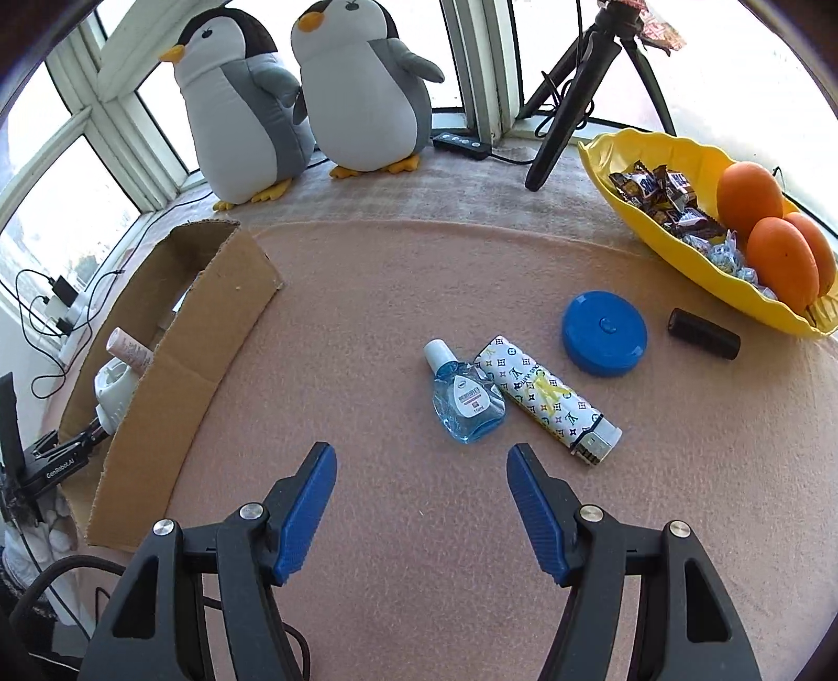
Prompt: How far is the small bottle near 470,405 from where the picture was taken?
Response: Around 0.144 m.

Prompt: How much jaw opening does the small bottle near 470,405 require?
Response: Around 0.029 m.

Prompt: Based on this photo, what's the distance between the cardboard box near 196,362 and the blue lid near 603,332?
Response: Around 0.245 m.

Prompt: Quick one: depth of the blue lid?
Response: Around 0.150 m.

